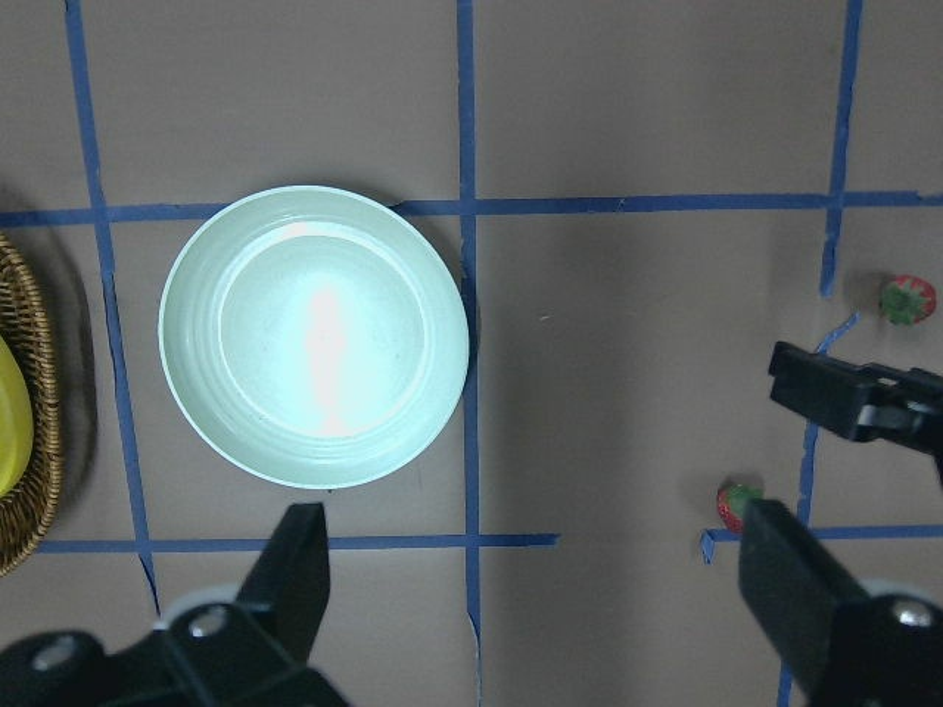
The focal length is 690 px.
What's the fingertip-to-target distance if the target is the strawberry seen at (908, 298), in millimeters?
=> 384
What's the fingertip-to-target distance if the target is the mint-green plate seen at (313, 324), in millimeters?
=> 327
